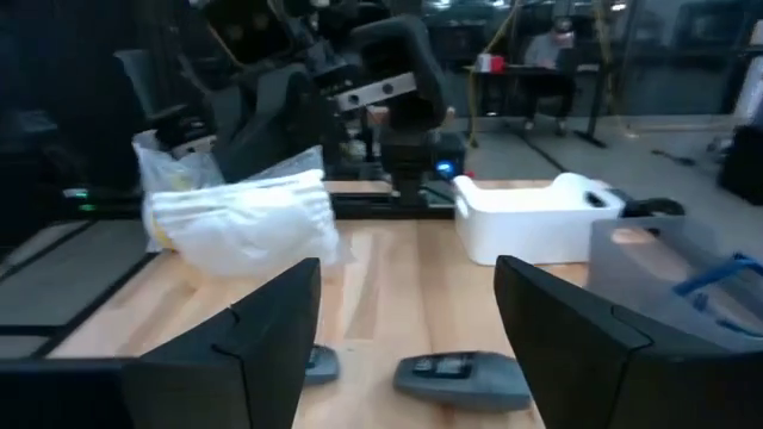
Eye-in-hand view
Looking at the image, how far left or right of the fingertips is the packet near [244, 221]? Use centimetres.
6.6 centimeters to the left
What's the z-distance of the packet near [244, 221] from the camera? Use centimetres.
16.1 centimeters
